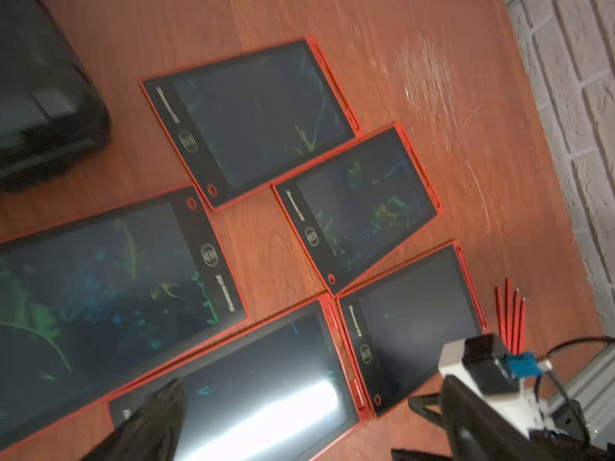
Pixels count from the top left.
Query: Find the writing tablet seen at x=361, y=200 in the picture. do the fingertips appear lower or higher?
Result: lower
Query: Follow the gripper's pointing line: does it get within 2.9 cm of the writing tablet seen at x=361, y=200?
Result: no
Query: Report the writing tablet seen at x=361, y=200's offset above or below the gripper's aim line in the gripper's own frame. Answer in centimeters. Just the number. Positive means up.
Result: -2.5
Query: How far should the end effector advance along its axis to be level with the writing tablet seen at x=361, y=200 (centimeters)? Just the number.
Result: 25.8
